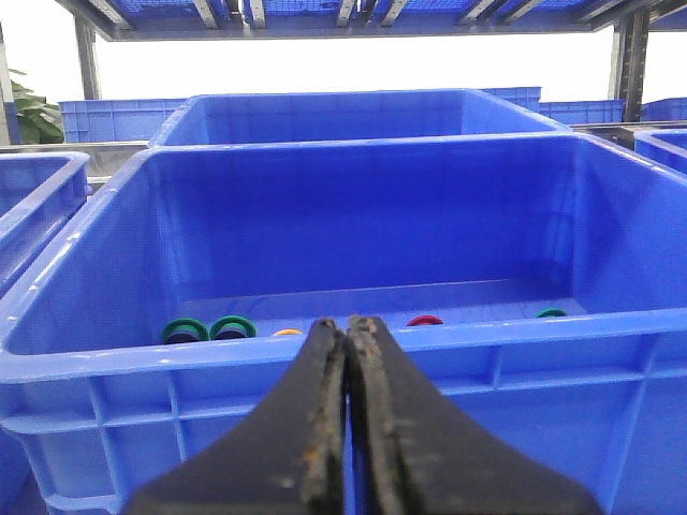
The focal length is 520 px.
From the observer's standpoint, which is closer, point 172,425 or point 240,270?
point 172,425

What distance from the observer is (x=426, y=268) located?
55.6 cm

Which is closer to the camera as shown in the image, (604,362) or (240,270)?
(604,362)

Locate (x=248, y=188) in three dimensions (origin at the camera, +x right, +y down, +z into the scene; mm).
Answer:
(-91, -43, 497)

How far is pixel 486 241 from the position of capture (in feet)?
1.809

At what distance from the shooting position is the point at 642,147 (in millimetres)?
503

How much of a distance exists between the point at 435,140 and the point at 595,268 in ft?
0.630

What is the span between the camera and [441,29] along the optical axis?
2.115m

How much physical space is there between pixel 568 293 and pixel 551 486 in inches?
20.81

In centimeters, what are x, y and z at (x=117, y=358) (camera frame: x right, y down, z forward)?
(-8.7, 4.8, 20.2)

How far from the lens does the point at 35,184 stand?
1.555ft

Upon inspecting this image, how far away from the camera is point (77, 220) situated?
1.075 feet

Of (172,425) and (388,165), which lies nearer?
(172,425)

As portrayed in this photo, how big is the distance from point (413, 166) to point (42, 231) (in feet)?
1.035

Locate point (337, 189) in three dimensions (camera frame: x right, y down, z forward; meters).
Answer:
(-0.007, -0.043, 0.508)

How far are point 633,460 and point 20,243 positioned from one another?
14.45 inches

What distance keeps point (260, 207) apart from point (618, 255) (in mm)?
326

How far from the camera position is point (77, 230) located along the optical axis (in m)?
0.313

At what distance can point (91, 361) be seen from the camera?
202mm

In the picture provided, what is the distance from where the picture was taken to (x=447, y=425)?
0.072 m

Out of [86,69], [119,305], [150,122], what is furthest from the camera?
[86,69]

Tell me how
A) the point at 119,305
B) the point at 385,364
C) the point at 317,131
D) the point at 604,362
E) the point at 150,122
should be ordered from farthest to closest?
the point at 150,122
the point at 317,131
the point at 119,305
the point at 604,362
the point at 385,364

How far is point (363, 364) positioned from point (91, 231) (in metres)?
0.277
